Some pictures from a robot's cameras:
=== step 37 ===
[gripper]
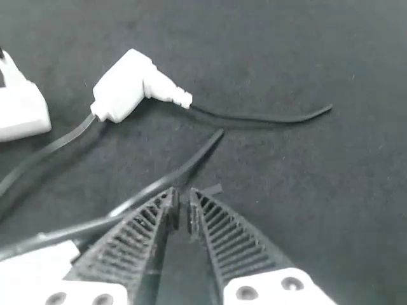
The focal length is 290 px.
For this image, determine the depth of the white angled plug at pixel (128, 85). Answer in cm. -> 20.5
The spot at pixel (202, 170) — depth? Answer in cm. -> 20.2
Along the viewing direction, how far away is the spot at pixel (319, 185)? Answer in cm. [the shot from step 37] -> 20.6
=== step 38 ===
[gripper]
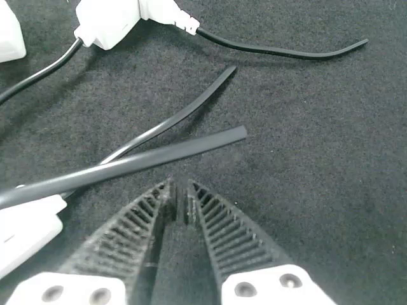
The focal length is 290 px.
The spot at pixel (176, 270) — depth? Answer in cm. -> 14.8
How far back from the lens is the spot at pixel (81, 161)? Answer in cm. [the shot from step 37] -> 19.7
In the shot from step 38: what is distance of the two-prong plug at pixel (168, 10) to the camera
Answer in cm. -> 17.8
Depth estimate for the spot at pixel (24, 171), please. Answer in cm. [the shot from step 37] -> 18.9
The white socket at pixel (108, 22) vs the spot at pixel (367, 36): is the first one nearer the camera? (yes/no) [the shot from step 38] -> yes
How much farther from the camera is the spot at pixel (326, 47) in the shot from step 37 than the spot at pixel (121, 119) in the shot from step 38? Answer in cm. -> 9.9
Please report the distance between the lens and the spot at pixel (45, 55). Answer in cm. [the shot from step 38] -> 17.9
